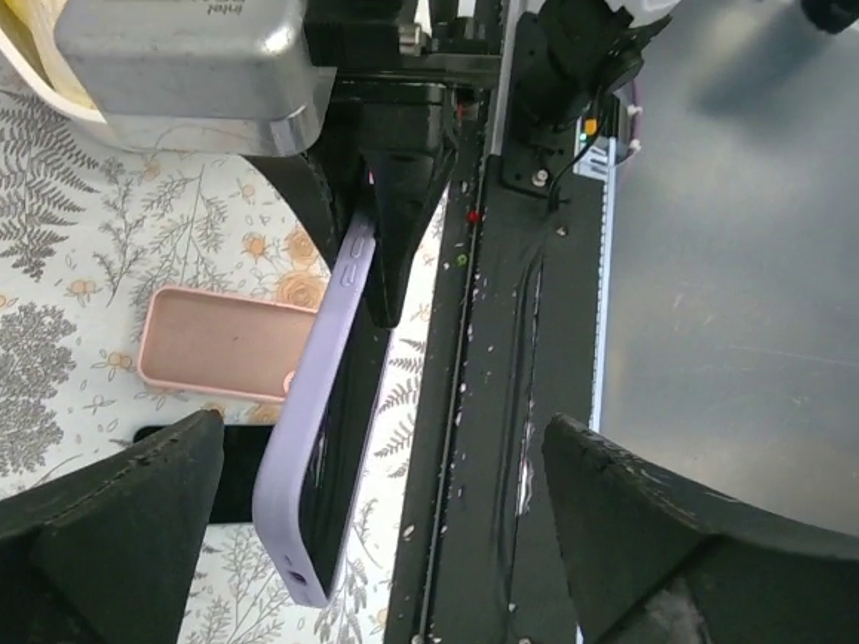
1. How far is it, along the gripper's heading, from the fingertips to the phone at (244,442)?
14.1 centimeters
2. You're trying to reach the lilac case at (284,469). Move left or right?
Left
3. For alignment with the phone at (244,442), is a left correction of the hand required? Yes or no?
Yes
